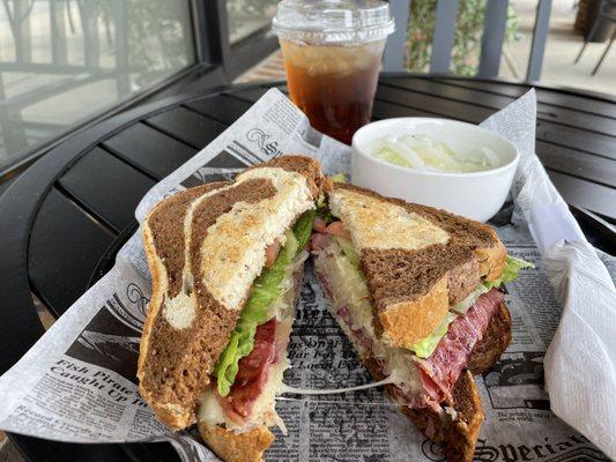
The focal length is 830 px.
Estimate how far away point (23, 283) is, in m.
0.43
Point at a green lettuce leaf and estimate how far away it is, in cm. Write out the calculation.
Position in the image: (260, 303)
Edges: (219, 393), (311, 210)
Size in pixels = sqrt((311 - 219)^2 + (393 - 210)^2) = 205 px
Physical size ≈ 10.8 cm
Depth = focal length * physical size / size in pixels = 830 * 10.8 / 205 = 43.7 cm
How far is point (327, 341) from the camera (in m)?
0.46
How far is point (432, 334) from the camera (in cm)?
41.8
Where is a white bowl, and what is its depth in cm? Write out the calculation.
Position in the image: (437, 184)
Edges: (353, 153), (512, 180)
Size in pixels = sqrt((512 - 353)^2 + (180 - 153)^2) = 161 px
Physical size ≈ 9.9 cm
Depth = focal length * physical size / size in pixels = 830 * 9.9 / 161 = 51.0 cm
